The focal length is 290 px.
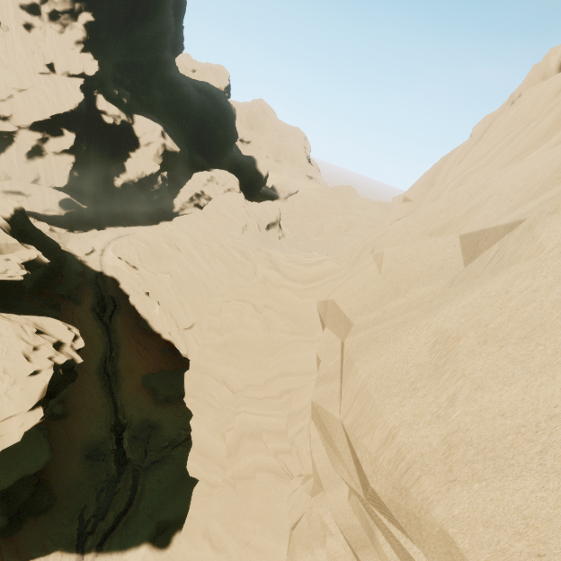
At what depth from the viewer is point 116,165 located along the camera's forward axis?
5187 centimetres

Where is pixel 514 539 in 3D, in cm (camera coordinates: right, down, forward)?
(92, 102, 112)

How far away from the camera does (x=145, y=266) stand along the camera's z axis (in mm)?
41146

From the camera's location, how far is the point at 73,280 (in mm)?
37582

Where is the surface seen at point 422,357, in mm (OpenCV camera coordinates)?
(993, 537, 1992)

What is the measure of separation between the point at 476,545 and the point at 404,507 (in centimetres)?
51

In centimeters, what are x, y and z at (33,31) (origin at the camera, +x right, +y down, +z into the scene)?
(-3827, -3852, 4526)

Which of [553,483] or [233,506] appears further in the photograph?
[233,506]

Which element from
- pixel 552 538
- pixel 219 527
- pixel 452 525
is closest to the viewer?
pixel 552 538

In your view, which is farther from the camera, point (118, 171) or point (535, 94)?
point (118, 171)

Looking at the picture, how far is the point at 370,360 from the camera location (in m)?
2.44

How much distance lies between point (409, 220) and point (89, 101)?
6200 cm

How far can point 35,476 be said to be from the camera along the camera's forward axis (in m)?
22.8

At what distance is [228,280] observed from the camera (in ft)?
125

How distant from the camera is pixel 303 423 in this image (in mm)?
7704

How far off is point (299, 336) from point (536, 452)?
13.1 metres

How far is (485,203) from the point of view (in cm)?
295

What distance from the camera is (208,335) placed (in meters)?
17.9

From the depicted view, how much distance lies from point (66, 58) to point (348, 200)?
6044 cm

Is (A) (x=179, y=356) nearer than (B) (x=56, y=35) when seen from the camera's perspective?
Yes

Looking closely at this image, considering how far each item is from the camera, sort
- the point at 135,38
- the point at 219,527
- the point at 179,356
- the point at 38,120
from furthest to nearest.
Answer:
the point at 135,38, the point at 38,120, the point at 179,356, the point at 219,527

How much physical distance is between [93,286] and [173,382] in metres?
18.0

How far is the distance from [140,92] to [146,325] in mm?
50246
